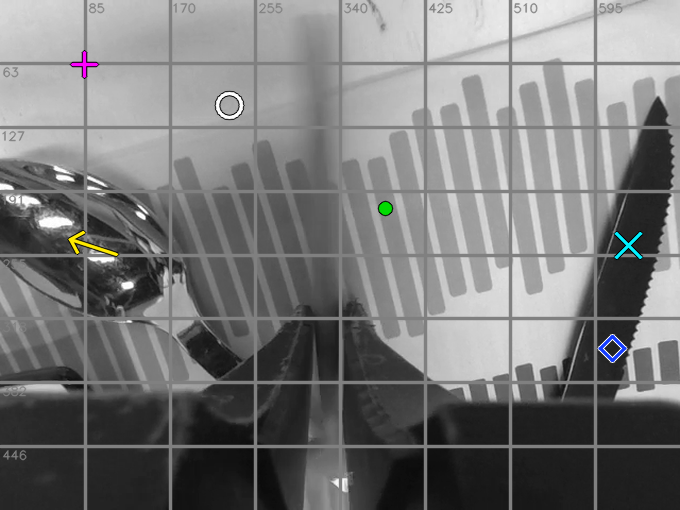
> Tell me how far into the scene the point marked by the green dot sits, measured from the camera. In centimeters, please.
~14.6 centimeters.
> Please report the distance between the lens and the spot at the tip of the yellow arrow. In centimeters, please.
~12.1 centimeters.
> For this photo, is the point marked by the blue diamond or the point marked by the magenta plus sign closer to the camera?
The point marked by the magenta plus sign.
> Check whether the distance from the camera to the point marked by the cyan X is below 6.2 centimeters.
Nope.
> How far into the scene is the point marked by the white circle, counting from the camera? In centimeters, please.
~13.8 centimeters.
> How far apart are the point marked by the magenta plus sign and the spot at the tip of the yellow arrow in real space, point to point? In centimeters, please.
~5.5 centimeters.
